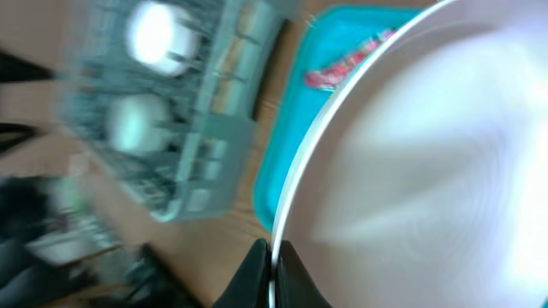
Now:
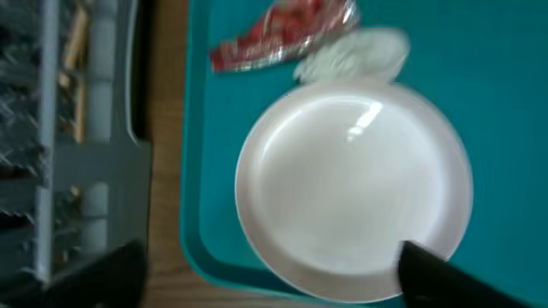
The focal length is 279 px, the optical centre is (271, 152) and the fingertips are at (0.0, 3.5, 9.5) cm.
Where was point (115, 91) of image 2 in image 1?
[244, 88]
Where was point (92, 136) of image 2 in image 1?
[224, 111]
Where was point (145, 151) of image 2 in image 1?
[252, 127]
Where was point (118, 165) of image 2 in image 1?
[234, 132]
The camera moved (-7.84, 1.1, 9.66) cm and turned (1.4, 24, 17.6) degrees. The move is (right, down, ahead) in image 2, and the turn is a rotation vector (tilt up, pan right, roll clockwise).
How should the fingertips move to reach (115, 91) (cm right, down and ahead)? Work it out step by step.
Same point in image 1: (244, 88)
Lens distortion: small
With the camera's turn undone = (244, 88) rotated by (-1.4, -24, -17.6) degrees = (94, 118)
Parallax in y = 118 - 91 = 27 px
Pixels from centre = 118 - 152 = -34 px
Depth = (focal length × move down - pixels from centre × move ahead) / parallax = (279 × 1.1 - (-34) × 9.66) / 27 = (306.9 - (-328.44)) / 27 = 635.34 / 27 = 23.5 cm
Right of the camera ≈ -13.3 cm
Down from the camera ≈ -5.2 cm
From the fingertips = (right, down, depth) - fingertips = (-13.3, -5.2, 23.5) - (0.0, 3.5, 9.5) = (-13.3, -8.7, 14.0) cm
Would closing now pinch that exact spot? no
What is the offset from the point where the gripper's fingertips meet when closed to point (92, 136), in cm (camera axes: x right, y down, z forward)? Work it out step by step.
Same point in image 1: (224, 111)
Lens distortion: small, but there's too little parallax to triangulate reliably
Depth by eye ≈ 22.2 cm
Right of the camera ≈ -14.5 cm
Down from the camera ≈ -1.3 cm
From the fingertips = (right, down, depth) - fingertips = (-14.5, -1.3, 22.2) - (0.0, 3.5, 9.5) = (-14.5, -4.8, 12.7) cm
Would closing now pinch that exact spot? no
